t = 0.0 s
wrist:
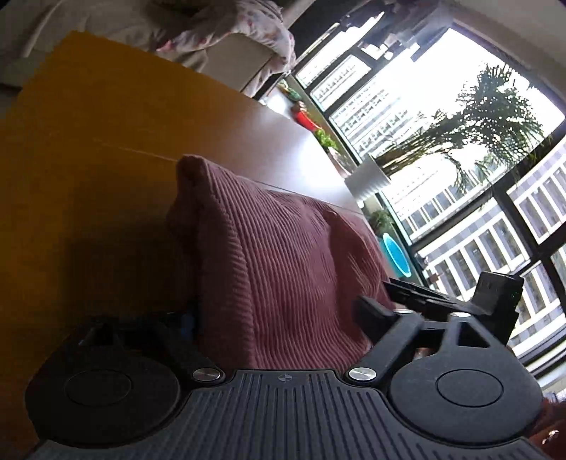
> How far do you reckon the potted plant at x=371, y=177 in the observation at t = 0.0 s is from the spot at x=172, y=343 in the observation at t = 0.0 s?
215.5 cm
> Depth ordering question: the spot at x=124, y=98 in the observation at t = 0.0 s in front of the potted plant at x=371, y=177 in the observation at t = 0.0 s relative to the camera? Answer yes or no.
yes
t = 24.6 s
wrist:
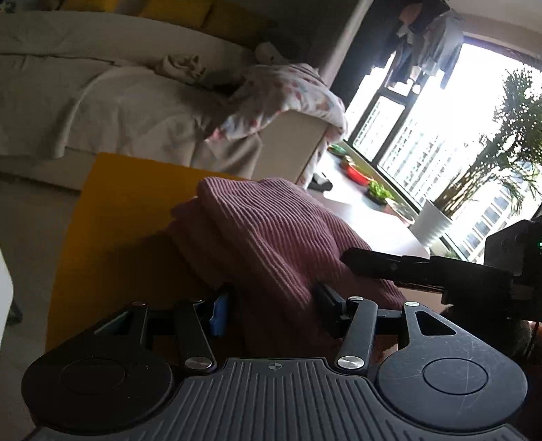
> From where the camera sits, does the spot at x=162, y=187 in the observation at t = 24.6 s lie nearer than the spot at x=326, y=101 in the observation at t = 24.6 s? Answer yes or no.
yes
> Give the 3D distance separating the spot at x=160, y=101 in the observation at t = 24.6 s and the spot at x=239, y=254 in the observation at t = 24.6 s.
81.3 cm
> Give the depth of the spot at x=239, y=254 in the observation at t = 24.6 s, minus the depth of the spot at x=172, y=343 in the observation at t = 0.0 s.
6.4 cm
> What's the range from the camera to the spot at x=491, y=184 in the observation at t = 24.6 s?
154.5 cm
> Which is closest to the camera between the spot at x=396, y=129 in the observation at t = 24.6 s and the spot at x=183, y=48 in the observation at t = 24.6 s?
the spot at x=183, y=48 in the observation at t = 24.6 s
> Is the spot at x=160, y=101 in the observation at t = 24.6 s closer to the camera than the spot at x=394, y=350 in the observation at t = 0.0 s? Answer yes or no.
no
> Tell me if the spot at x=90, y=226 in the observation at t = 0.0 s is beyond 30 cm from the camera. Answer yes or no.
no
